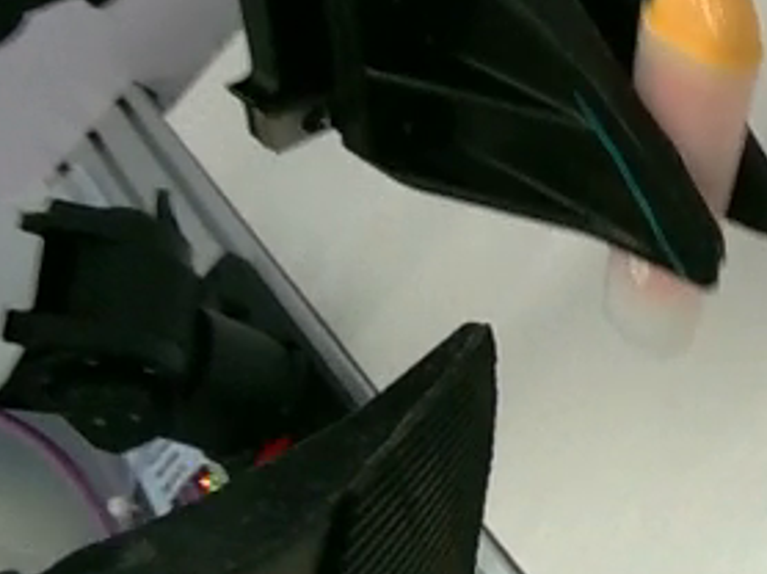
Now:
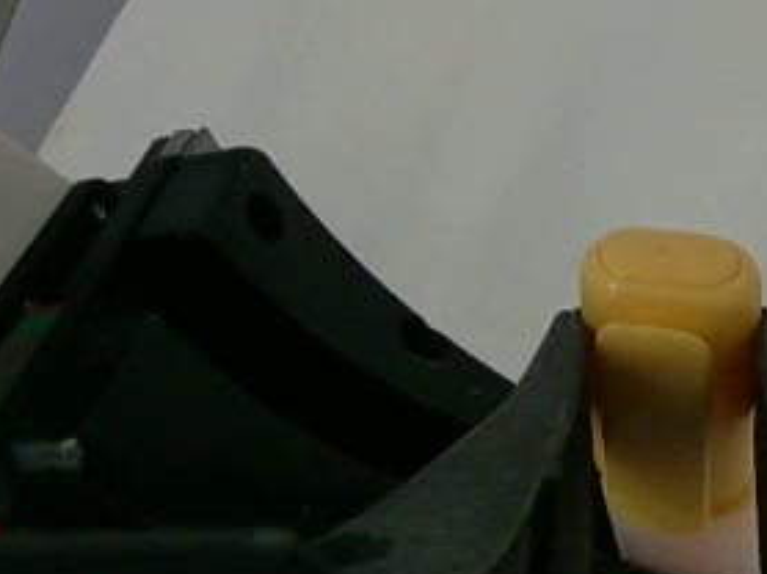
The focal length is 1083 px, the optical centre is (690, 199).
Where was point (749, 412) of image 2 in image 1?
moved
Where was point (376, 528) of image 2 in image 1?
on the gripper
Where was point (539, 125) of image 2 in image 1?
out of view
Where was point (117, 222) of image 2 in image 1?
moved
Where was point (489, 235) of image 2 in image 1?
hidden
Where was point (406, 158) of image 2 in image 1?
out of view
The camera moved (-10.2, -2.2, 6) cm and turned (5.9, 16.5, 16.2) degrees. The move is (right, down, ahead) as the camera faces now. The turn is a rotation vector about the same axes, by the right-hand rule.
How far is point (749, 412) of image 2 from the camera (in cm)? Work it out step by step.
Same point in image 1: it moved, so can't triangulate
Estimated depth ≈ 14.3 cm
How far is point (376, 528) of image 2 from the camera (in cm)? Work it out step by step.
Same point in image 1: it moves with the camera, so can't triangulate
Estimated depth ≈ 8.2 cm
